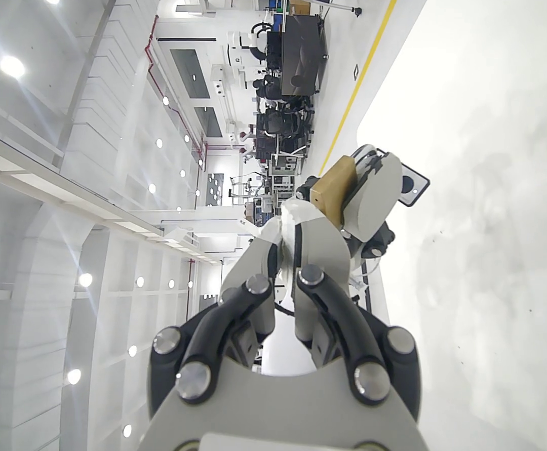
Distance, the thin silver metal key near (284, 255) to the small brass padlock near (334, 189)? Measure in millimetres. about 48mm
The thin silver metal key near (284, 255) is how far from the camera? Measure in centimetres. about 11.3cm
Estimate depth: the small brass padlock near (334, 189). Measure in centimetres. about 13.2cm
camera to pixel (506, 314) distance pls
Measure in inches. about 10.2in
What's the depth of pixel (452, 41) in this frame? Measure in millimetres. about 308mm
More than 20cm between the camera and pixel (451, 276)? yes
